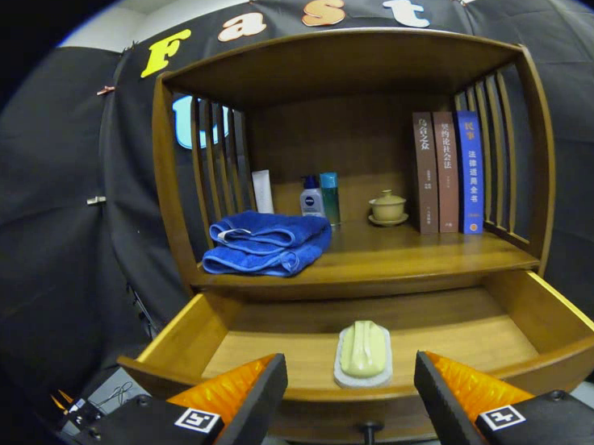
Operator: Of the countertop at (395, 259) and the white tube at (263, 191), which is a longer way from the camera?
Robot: the white tube
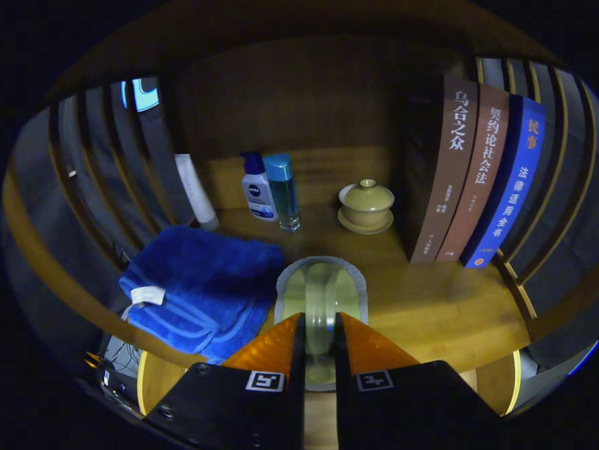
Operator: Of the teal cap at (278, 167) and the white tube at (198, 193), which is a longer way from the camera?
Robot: the white tube
